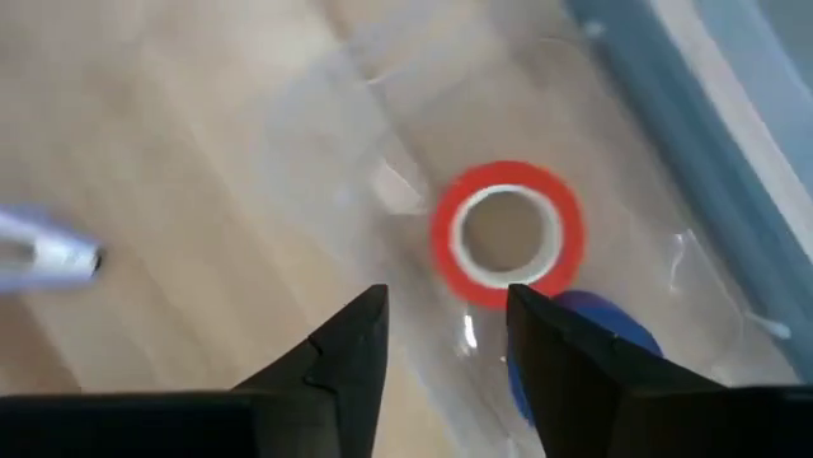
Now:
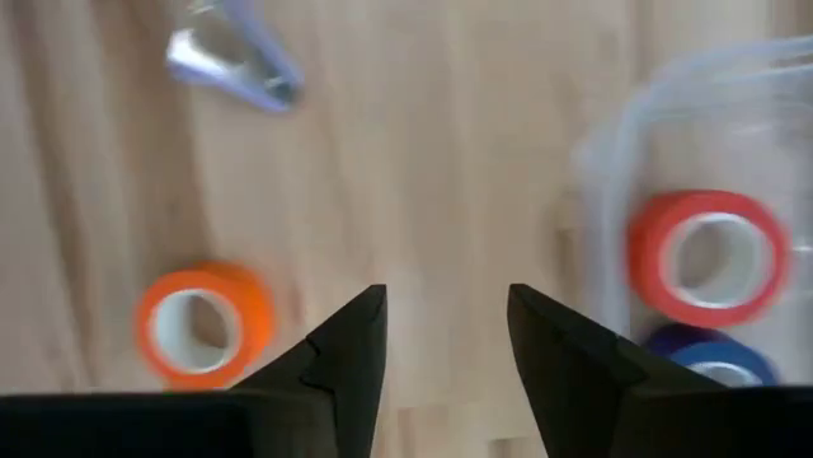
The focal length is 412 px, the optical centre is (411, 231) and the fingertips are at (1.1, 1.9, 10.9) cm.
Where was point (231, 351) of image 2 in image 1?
out of view
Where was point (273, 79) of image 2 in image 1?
[71, 255]
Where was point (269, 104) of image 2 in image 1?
[83, 279]
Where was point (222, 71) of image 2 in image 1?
[24, 272]
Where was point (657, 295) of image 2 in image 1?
[468, 288]
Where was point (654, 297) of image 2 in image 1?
[467, 290]
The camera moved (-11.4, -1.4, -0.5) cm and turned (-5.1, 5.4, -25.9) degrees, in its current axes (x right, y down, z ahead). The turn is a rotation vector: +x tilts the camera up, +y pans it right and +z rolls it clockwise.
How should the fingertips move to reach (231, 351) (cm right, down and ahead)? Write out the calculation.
In image 1: out of view, so can't triangulate
Depth by eye ~ 20.1 cm
Right of the camera = (x - centre x) * depth / focal length = (231 - 411) * 20.1 / 412 = -8.8 cm
Down from the camera = (y - centre y) * depth / focal length = (351 - 231) * 20.1 / 412 = 5.9 cm
From the fingertips = (right, down, depth) - fingertips = (-8.8, 5.9, 20.1) - (1.1, 1.9, 10.9) = (-9.9, 4.0, 9.2) cm
If I closed now, would that point be between the fingertips? no
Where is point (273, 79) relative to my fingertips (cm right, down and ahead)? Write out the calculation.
In image 1: (71, 255)
Lens distortion: small
With the camera's turn undone = (71, 255) rotated by (5.1, -5.4, 25.9) degrees = (30, 44)
Shift in x = 30 - 273 = -243 px
Pixels from centre = 30 - 411 = -381 px
Depth = (focal length * move right - pixels from centre * move ahead) / shift = (412 * (-11.4) - (-381) * (-0.5)) / (-243) = (-4696.8 - 190.5) / (-243) = -4887.3 / (-243) = 20.1 cm
Right of the camera = (x - centre x) * depth / focal length = (273 - 411) * 20.1 / 412 = -6.7 cm
Down from the camera = (y - centre y) * depth / focal length = (79 - 231) * 20.1 / 412 = -7.4 cm
From the fingertips = (right, down, depth) - fingertips = (-6.7, -7.4, 20.1) - (1.1, 1.9, 10.9) = (-7.8, -9.3, 9.2) cm
If I closed now, would that point be between the fingertips? no
